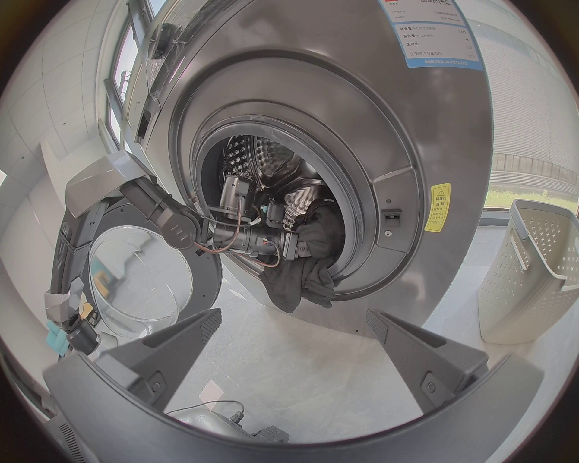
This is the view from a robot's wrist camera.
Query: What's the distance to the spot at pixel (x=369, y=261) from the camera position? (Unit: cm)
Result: 20.6 cm.
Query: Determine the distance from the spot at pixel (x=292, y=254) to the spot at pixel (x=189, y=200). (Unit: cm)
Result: 27.7 cm.
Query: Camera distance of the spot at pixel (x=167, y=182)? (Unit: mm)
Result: 319 mm.
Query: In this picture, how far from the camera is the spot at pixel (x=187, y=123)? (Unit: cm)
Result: 17.9 cm.
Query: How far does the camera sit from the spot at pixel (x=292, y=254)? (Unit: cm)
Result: 26.1 cm.
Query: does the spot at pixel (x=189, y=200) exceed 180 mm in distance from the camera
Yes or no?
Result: Yes.
